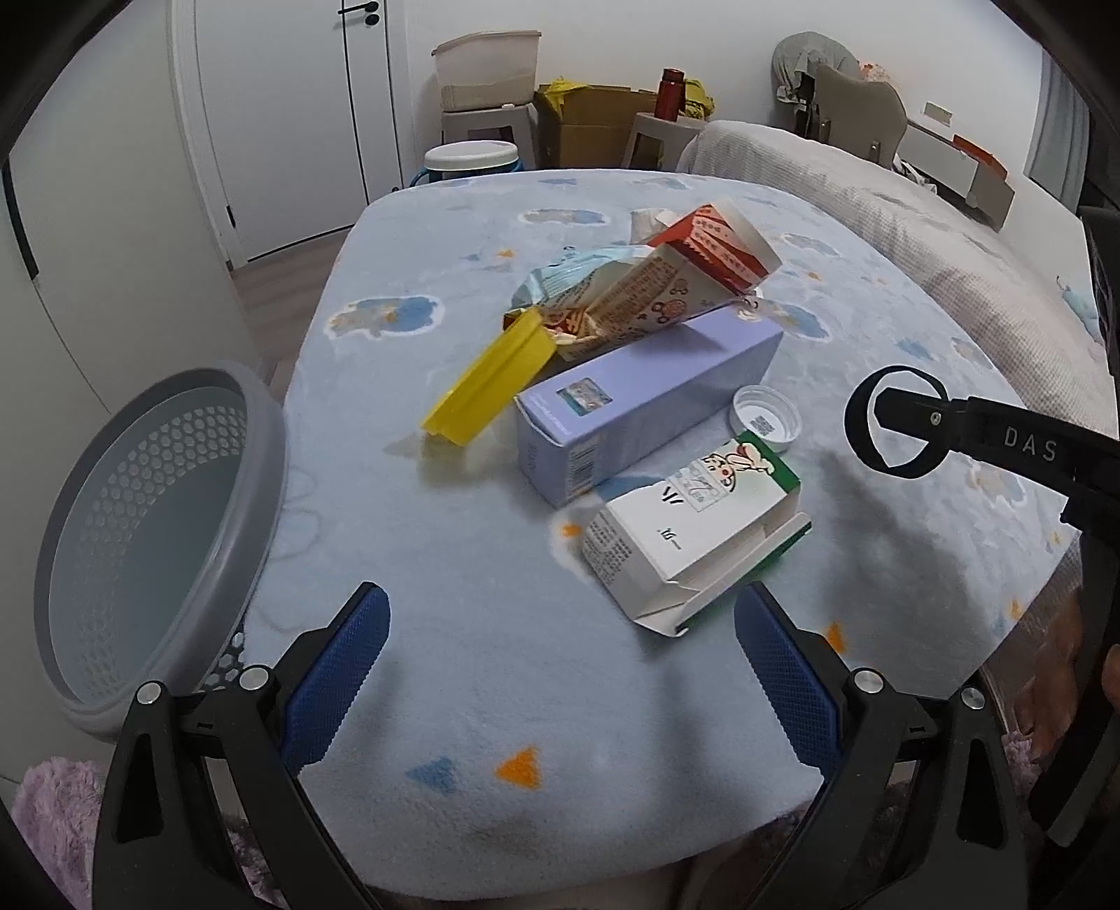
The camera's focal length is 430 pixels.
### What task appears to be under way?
Probably clearing rubbish off the table

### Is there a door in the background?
Yes, a white one

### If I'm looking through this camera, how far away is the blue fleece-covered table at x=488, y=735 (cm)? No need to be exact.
13 cm

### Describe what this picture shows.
A gripper with blue pads reaches over a cloth-covered table holding empty-looking boxes, packaging and a white cap, with a grey basket beside it.

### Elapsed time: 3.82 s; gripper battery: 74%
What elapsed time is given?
3.82 s

